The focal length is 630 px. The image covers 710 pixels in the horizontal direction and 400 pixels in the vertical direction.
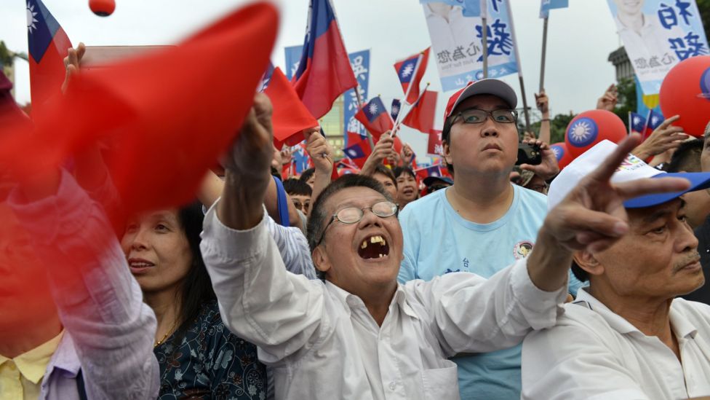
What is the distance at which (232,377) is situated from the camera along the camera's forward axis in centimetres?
190

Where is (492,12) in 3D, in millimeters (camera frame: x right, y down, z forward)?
(1577, -2150, 7227)

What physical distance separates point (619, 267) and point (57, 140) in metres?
1.65

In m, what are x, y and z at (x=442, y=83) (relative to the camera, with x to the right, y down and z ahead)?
(1.05, -1.40, 7.55)

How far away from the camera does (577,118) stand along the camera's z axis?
6379 millimetres

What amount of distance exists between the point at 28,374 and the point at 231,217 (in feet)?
2.18

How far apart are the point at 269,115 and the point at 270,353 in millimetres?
828

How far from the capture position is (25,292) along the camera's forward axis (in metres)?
0.88

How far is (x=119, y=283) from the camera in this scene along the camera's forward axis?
132 centimetres

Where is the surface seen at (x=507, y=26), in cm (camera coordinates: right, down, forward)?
(174, -198, 718)

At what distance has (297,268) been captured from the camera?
224 cm

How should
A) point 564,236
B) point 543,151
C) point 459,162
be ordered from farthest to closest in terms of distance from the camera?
point 543,151, point 459,162, point 564,236

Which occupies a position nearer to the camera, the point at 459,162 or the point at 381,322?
the point at 381,322

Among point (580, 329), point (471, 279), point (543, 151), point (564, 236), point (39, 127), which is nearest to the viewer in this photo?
point (39, 127)

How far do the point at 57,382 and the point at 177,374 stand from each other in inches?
15.4

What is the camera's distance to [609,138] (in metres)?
5.76

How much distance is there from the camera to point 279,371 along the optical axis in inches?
75.0

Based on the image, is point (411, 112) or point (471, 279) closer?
point (471, 279)

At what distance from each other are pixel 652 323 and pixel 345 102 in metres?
10.1

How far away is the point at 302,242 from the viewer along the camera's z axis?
7.51 ft

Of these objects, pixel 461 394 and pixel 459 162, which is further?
pixel 459 162

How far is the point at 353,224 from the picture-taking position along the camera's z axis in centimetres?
223

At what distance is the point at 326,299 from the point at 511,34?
230 inches
